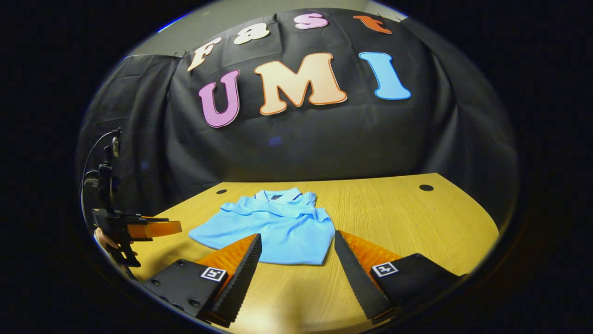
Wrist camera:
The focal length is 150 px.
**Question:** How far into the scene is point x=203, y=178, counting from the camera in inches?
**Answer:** 30.2

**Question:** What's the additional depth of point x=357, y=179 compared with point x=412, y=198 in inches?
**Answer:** 9.0

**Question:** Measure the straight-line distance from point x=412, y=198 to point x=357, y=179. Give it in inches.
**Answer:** 10.1

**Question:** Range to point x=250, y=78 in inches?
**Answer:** 20.3

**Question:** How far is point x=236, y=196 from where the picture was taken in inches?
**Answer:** 22.2

